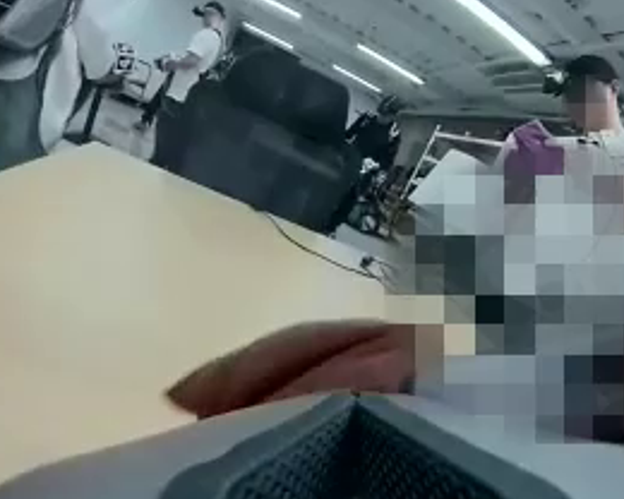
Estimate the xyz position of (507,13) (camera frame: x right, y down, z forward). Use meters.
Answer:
(1.769, -2.171, 2.636)

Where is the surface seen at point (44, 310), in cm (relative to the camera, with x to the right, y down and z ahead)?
(-24.5, 5.9, 29.7)

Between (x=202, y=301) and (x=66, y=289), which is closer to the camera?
(x=66, y=289)

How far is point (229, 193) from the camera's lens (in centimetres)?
97.4

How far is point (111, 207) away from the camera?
21.51 inches

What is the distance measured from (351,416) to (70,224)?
0.48m

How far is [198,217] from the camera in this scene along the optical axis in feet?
2.28

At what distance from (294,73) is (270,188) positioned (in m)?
0.32

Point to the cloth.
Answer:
[291, 368]

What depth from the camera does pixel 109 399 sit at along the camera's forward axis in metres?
0.26

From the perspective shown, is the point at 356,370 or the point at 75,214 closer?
the point at 356,370

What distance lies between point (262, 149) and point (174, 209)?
1.232 ft

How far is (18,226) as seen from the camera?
375 millimetres

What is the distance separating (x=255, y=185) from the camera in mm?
978

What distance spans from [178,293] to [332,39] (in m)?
5.00

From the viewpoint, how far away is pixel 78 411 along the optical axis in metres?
0.23

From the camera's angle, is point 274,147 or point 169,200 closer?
point 169,200

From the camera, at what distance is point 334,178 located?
998 millimetres
